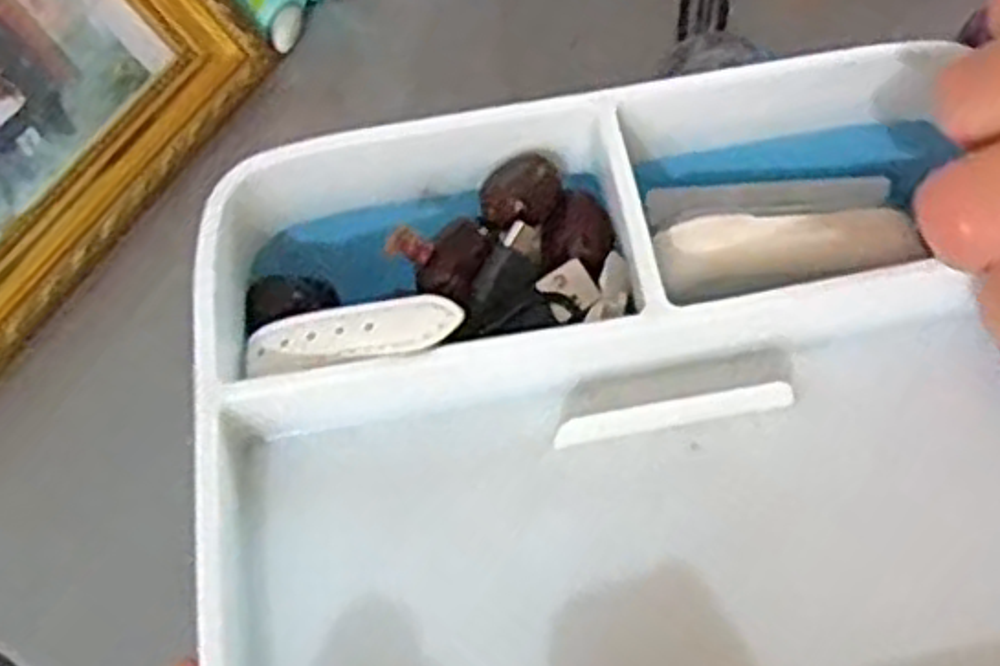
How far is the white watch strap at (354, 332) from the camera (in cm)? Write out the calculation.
Edges: (245, 350), (464, 317)
True span ~ 4.9 cm
Span in pixels = sqrt((464 - 245)**2 + (350 - 317)**2) = 221 px
Focal length ~ 1120 px
Distance = focal length * true span / span in pixels = 1120 * 4.9 / 221 = 24.8 cm
